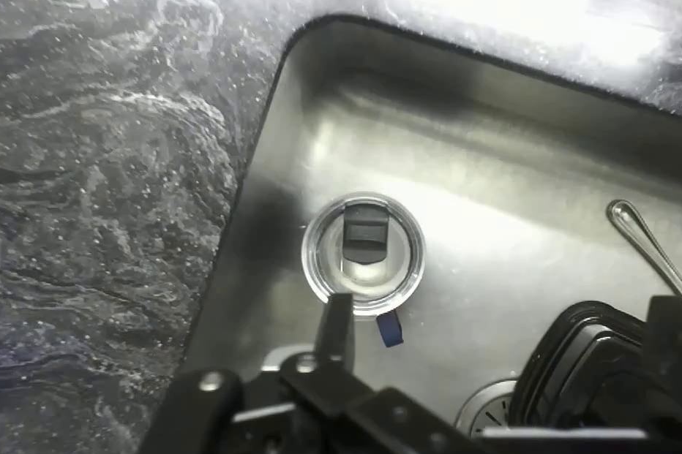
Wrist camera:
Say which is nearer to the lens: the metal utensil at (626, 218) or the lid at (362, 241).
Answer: The lid, it seems.
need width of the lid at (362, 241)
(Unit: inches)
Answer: Best guess: 3.3 inches.
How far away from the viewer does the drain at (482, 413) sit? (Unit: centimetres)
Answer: 48.5 centimetres from the camera.
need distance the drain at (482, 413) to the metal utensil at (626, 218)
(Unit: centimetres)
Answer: Around 21.7 centimetres, point to point.
